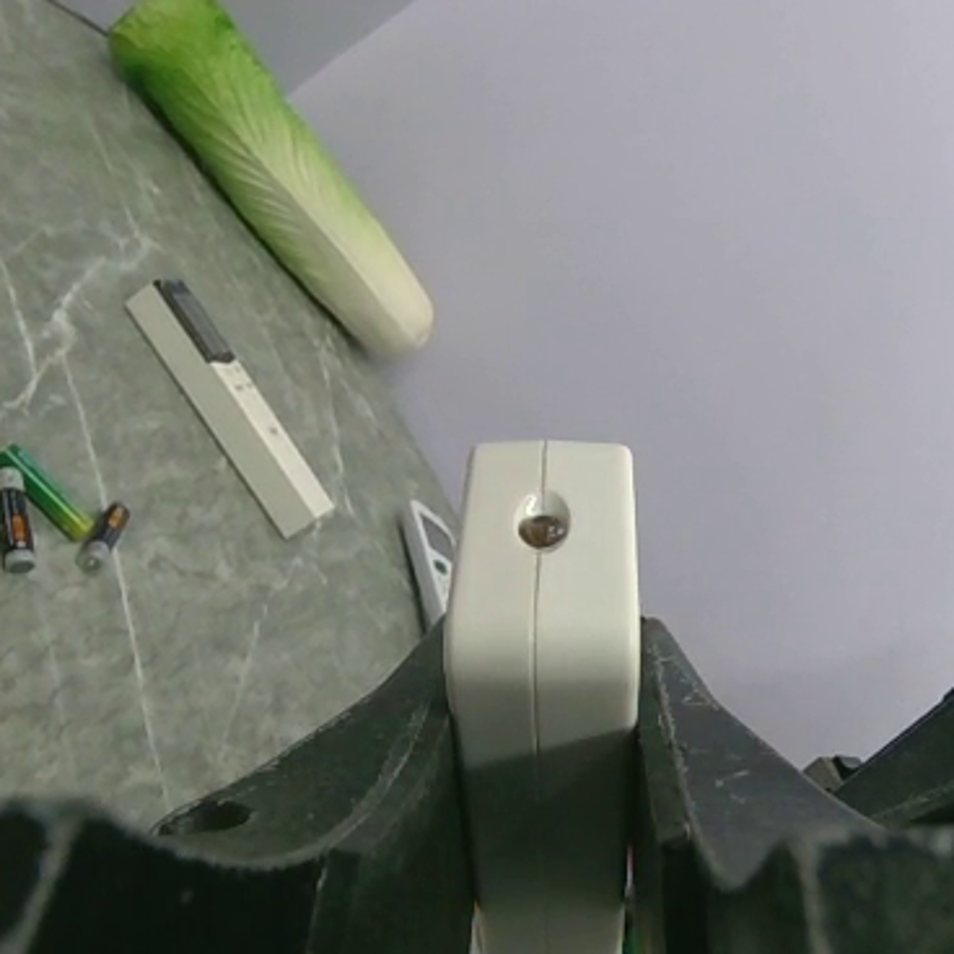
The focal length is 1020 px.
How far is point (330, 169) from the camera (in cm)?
75.2
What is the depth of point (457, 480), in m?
0.88
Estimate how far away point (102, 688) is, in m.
0.38
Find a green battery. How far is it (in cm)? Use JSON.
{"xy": [47, 496], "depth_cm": 39.7}
